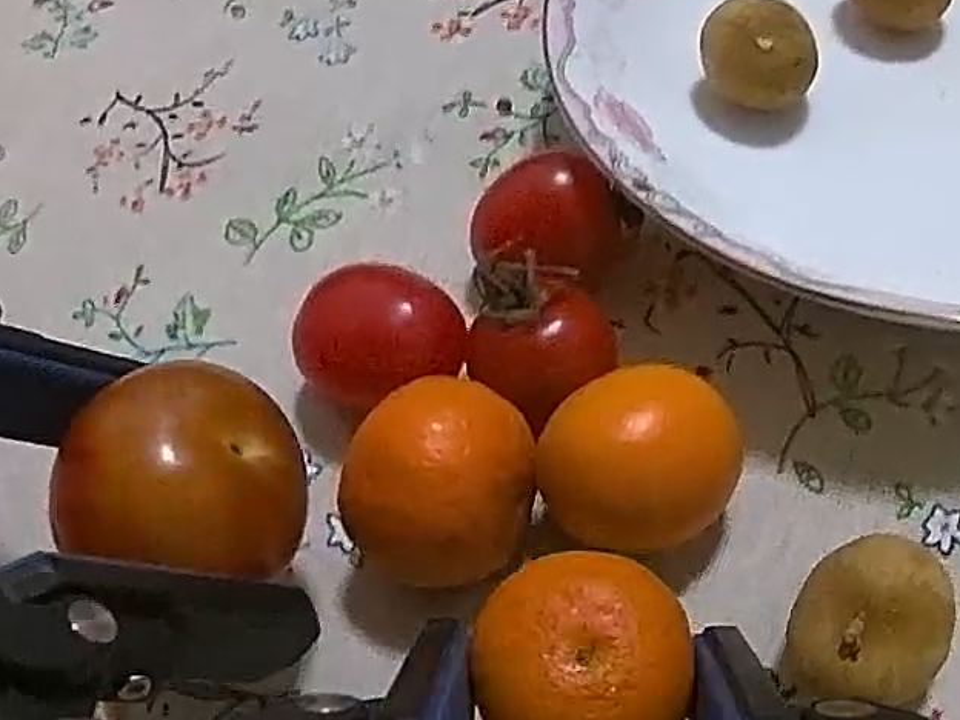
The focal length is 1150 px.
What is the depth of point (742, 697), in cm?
11.6
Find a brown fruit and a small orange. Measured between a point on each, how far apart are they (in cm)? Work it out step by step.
Brown fruit: at (866, 619), depth ≈ 15.8 cm
Small orange: at (583, 660), depth ≈ 13.1 cm
Difference across the image ≈ 4.1 cm
Depth difference = 15.8 − 13.1 = 2.7 cm
Straight-line distance = √(difference across the image² + depth difference²) = √(4.1² + 2.7²) = 4.9 cm
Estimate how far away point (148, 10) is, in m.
0.313
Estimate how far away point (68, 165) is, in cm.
27.7
